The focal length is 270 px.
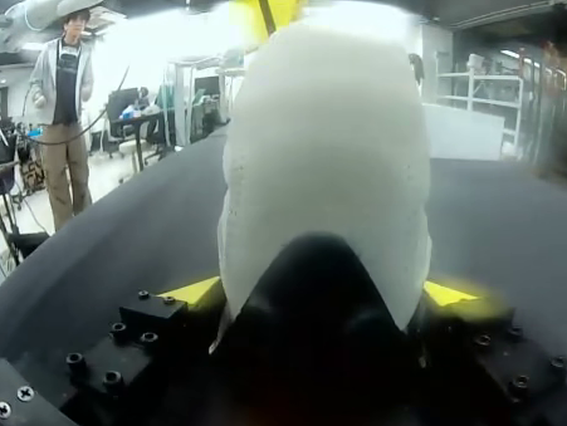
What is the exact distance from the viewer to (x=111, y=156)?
3988 mm

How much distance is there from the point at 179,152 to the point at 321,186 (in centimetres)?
48.5

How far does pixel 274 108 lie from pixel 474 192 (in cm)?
30.0

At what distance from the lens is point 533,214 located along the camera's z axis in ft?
0.638

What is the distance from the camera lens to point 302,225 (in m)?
0.071

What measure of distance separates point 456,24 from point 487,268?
5702 millimetres

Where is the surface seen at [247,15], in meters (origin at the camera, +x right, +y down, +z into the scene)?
(-0.024, -0.104, 0.113)

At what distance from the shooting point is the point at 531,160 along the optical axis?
2.157 metres

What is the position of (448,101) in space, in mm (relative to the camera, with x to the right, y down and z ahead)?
(3120, -2126, 4042)

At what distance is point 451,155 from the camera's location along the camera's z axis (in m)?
0.417

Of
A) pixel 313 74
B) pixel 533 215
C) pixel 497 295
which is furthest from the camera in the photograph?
pixel 533 215

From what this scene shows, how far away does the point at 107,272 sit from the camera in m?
0.152

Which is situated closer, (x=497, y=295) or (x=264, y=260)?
(x=264, y=260)

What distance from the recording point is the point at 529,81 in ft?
5.918

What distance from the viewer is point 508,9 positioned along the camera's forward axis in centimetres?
195.5

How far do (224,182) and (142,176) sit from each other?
0.143m

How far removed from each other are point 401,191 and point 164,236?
18.4cm

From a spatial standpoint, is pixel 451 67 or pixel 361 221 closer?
pixel 361 221

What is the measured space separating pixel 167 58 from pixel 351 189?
2.169 meters

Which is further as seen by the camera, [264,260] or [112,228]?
[112,228]

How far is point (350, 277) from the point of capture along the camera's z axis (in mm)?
68

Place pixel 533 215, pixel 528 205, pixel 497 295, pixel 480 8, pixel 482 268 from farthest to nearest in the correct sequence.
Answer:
pixel 480 8 → pixel 528 205 → pixel 533 215 → pixel 482 268 → pixel 497 295

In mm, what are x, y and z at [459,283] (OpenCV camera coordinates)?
(103, 45, 130)
